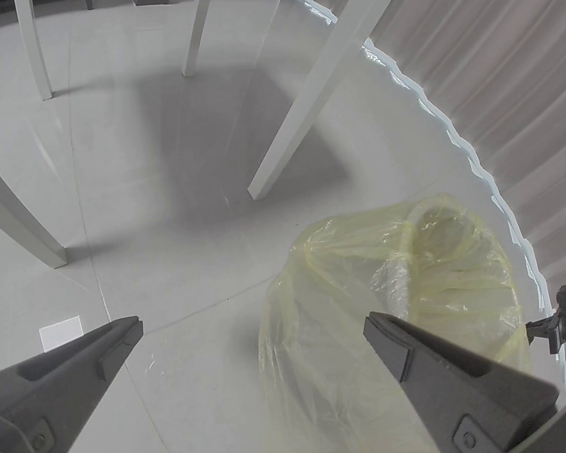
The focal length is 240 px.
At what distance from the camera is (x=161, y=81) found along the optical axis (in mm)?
458

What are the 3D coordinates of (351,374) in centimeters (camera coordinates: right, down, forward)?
(4.7, 9.7, 14.9)

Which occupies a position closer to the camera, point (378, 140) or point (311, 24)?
point (378, 140)

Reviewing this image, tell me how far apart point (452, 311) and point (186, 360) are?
33.6 centimetres

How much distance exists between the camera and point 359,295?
0.16 meters

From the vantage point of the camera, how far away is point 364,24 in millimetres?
175

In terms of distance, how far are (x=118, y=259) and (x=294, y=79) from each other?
2.257ft

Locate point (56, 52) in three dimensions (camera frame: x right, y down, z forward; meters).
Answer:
(-0.579, -0.447, 0.362)

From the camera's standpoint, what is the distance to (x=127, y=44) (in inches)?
18.46

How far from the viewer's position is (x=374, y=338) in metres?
0.09

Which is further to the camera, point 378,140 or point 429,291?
point 378,140

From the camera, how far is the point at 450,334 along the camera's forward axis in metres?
0.26

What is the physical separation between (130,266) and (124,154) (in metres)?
0.20

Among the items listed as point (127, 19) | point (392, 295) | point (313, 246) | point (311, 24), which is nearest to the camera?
point (392, 295)

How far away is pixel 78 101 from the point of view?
0.35 meters

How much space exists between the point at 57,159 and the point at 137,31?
523 mm

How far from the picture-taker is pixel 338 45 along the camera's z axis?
0.648ft

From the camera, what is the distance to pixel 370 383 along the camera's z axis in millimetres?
137

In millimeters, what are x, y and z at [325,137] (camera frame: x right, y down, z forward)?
(113, -222, 596)

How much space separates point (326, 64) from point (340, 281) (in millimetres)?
206

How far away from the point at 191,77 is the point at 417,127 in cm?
89.1

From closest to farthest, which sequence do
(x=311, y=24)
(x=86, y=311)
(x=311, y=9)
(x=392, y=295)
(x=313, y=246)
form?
(x=392, y=295) < (x=313, y=246) < (x=86, y=311) < (x=311, y=24) < (x=311, y=9)

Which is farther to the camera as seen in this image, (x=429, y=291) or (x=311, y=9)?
(x=311, y=9)
